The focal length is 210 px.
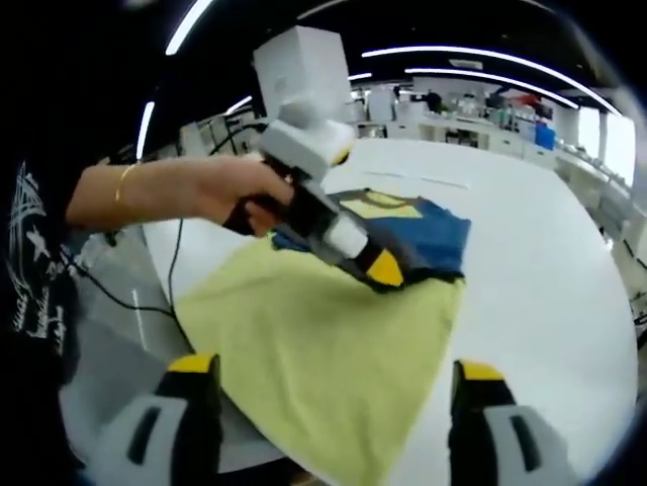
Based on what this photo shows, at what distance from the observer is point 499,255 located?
0.235 m

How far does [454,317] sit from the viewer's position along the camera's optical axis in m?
0.188

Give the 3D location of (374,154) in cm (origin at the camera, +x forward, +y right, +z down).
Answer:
(72.5, 15.9, -39.9)

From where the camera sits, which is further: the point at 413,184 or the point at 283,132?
the point at 413,184

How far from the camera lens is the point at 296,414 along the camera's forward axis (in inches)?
5.77

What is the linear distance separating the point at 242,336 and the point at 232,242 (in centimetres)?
23.9

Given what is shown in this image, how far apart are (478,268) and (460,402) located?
8.53 inches

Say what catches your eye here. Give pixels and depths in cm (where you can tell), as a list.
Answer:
- yellow template (324, 344): 19.9 cm
- white counter (545, 262)

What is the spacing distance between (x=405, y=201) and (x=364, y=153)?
1.612ft

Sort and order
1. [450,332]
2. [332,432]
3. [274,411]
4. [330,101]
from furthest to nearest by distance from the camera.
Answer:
[330,101] > [450,332] > [274,411] > [332,432]

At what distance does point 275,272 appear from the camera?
297 millimetres

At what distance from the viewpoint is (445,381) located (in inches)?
5.66

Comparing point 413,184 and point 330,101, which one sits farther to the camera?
point 330,101

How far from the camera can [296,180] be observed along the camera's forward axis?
0.494ft

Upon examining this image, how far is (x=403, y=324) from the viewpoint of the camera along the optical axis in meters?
0.198

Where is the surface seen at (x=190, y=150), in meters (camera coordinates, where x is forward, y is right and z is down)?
(3.936, -3.554, -2.750)

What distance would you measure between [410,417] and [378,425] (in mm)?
27

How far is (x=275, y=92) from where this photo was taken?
7.852ft
